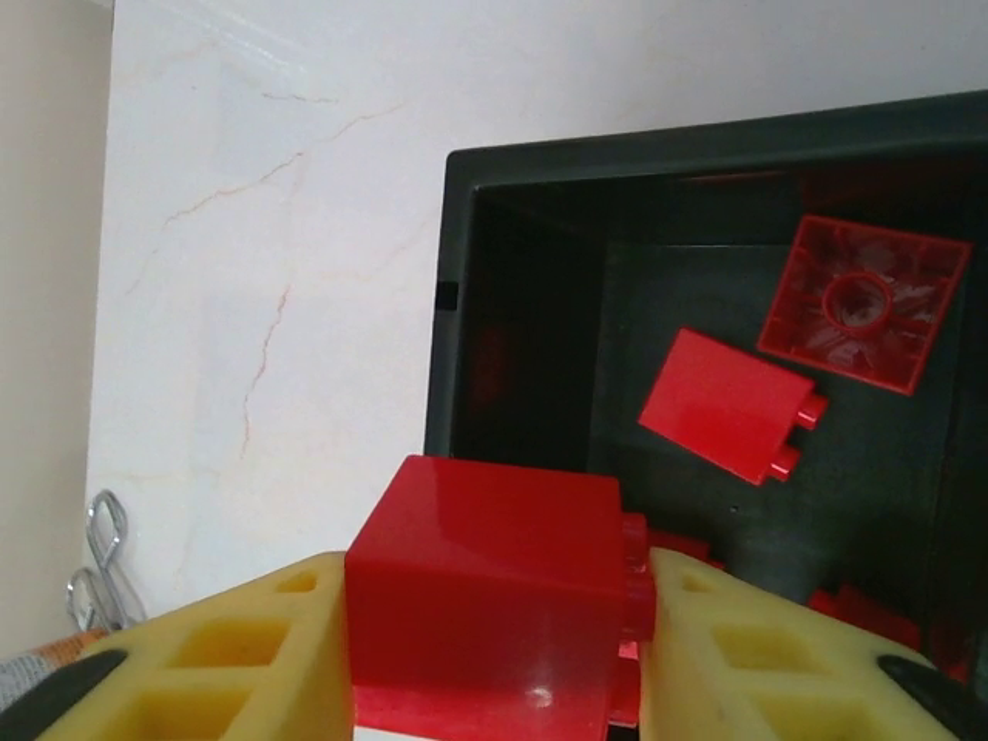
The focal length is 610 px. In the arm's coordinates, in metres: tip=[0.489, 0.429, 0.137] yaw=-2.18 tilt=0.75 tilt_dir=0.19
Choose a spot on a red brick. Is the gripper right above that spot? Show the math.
Red brick: at (494, 587)
Going straight down, the gripper lands at: (499, 587)
Gap right in the image ≈ 0.009 m
Gap up in the image ≈ 0.005 m
Image right, in the arm's axes = (cos(yaw), sin(yaw)) = (cos(-2.18), sin(-2.18)) = (-0.572, -0.820)
Image up, in the arm's axes = (-sin(yaw), cos(yaw)) = (0.820, -0.572)
Move = gap right * image right + gap up * image up = 0.009 * (-0.572, -0.820) + 0.005 * (0.820, -0.572) = (-0.001, -0.010) m
Goal = tip + move = (0.489, 0.429) + (-0.001, -0.010) = (0.488, 0.419) m
Length of the move = sqrt((-0.001)^2 + (-0.010)^2) = 0.010 m
Lined up (within 0.02 m)? 0.010 < 0.02, so yes
